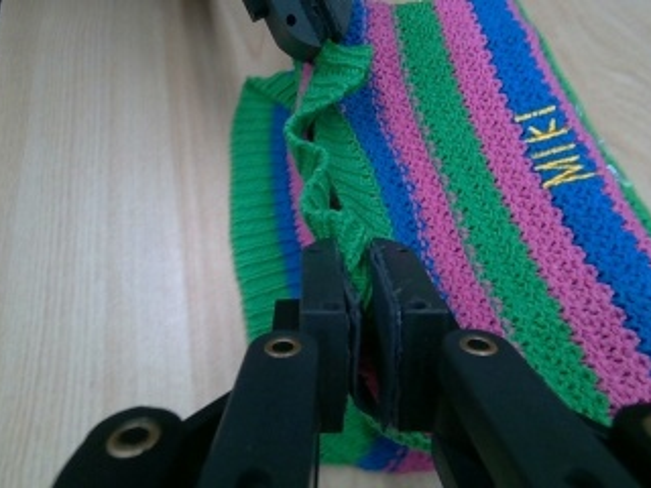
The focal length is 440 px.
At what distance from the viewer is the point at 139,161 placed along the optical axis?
0.594 feet

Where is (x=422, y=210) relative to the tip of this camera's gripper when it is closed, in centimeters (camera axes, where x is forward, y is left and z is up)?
(4.0, -2.6, 1.8)

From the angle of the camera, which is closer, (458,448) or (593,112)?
(458,448)

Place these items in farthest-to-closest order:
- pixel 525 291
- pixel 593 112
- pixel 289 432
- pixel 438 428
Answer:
pixel 593 112
pixel 525 291
pixel 438 428
pixel 289 432

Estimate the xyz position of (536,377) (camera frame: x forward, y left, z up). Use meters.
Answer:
(0.061, -0.029, -0.018)

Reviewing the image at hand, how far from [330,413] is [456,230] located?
8.8 cm

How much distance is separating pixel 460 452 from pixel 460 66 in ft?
0.52

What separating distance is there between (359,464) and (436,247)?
6.7 cm

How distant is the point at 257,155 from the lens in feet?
0.58

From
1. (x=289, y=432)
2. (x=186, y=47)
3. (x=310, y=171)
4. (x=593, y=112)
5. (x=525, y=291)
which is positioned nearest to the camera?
(x=289, y=432)

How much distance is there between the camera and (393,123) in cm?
17.4

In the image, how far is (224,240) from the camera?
162mm

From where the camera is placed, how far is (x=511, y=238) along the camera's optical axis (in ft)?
0.46

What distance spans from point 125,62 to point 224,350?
153 millimetres

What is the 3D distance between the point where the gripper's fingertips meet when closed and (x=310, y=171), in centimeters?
5.2

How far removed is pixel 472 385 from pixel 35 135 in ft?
0.69

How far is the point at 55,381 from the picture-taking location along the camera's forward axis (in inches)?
5.58

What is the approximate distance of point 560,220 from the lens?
14.1 centimetres

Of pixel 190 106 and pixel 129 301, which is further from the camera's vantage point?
pixel 190 106

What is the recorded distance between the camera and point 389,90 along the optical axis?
0.18 m

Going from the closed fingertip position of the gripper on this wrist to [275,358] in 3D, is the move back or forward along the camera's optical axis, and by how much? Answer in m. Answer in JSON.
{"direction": "back", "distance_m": 0.048}

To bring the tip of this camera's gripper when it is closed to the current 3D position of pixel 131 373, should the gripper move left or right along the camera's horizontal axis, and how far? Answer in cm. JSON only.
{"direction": "left", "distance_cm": 7.0}

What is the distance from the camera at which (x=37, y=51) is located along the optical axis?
0.22 meters

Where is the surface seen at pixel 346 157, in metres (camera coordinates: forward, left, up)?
(0.167, -0.008, 0.033)

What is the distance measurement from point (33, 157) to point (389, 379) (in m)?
0.18

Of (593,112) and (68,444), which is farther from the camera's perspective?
(593,112)

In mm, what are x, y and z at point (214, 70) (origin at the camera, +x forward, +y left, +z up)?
(203, 51, 80)
